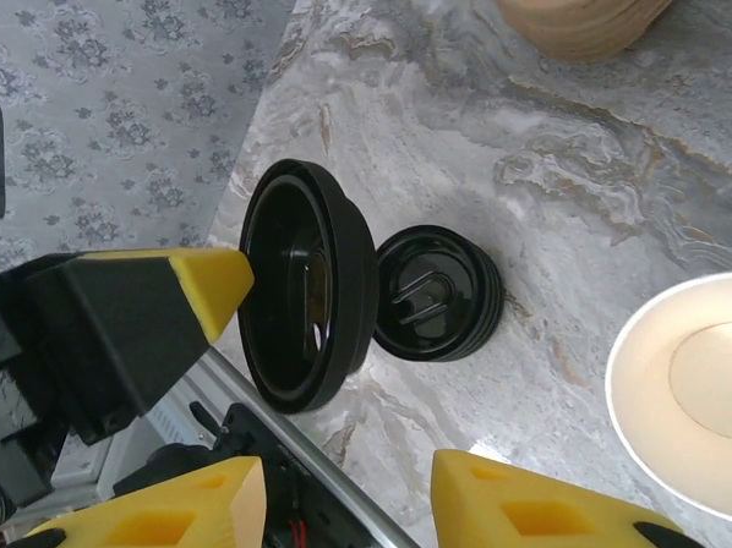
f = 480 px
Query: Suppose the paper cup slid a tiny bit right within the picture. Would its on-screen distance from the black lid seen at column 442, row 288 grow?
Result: yes
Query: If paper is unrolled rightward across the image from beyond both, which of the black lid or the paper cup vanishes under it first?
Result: the black lid
